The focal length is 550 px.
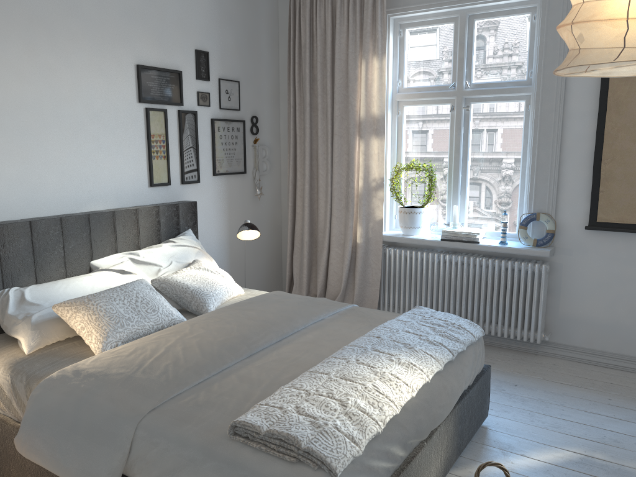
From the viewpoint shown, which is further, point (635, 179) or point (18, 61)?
point (635, 179)

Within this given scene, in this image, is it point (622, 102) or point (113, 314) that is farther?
point (622, 102)

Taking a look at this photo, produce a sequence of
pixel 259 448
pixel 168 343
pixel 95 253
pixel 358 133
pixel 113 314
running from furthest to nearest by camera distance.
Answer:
pixel 358 133
pixel 95 253
pixel 113 314
pixel 168 343
pixel 259 448

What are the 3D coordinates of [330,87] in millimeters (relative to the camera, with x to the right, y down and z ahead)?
(91, -1204, 4124)

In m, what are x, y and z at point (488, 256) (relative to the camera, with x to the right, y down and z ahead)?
(1.19, 0.06, 3.85)

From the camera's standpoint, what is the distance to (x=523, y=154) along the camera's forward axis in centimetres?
379

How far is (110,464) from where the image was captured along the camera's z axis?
5.87 feet

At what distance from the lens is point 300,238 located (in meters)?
4.44

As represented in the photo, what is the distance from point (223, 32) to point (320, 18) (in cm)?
72

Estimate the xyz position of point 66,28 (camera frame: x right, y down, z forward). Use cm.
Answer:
(-138, -121, 302)

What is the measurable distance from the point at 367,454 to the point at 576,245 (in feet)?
8.37

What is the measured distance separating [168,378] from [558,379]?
246 centimetres

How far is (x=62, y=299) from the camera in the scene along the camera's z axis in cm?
269

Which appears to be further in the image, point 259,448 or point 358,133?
point 358,133

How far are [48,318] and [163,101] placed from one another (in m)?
1.71

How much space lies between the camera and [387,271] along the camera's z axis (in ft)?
13.8

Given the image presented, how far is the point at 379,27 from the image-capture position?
385 centimetres

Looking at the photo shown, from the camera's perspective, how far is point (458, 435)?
2.44 metres

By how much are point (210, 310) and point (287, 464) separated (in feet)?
4.75

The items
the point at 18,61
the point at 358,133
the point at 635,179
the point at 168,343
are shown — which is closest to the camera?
the point at 168,343

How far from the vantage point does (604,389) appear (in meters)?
3.24

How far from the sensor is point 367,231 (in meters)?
4.16

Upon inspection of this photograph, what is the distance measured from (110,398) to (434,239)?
103 inches
